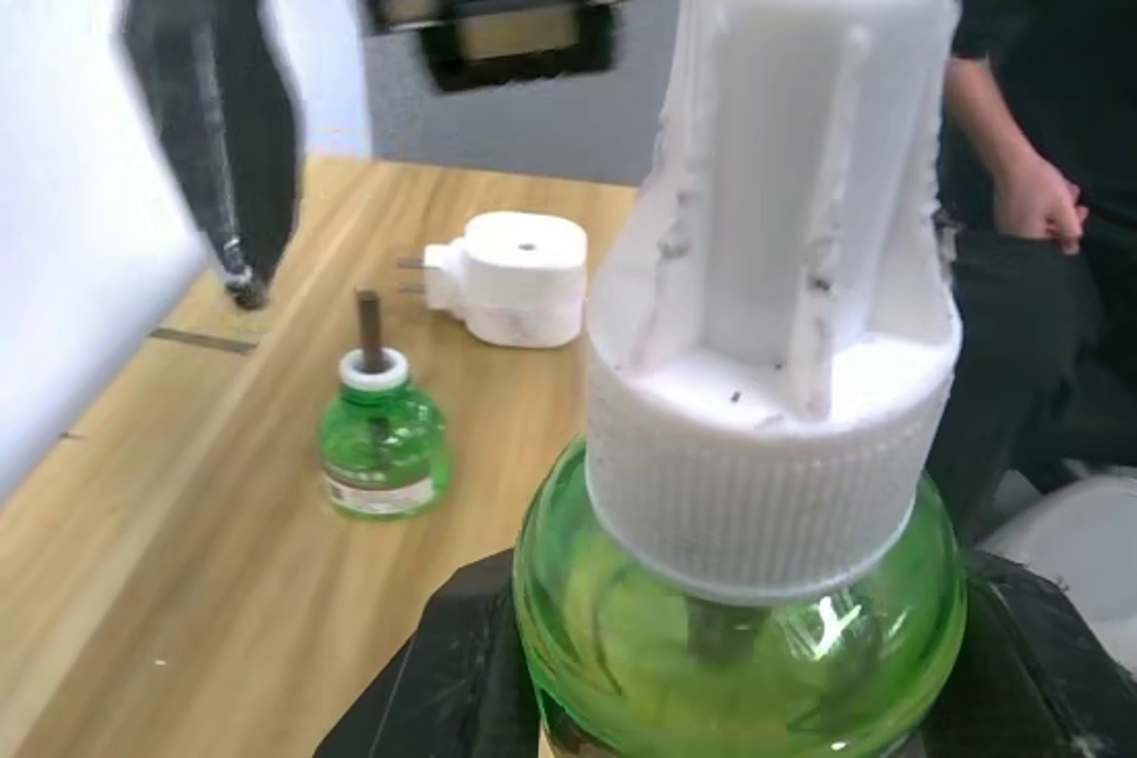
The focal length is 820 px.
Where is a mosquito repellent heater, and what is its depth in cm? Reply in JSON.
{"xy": [508, 276], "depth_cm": 33.5}
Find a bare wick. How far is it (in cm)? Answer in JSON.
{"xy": [369, 328], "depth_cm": 25.1}
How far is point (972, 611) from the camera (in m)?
0.07
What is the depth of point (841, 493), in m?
0.06
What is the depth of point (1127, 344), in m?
0.90
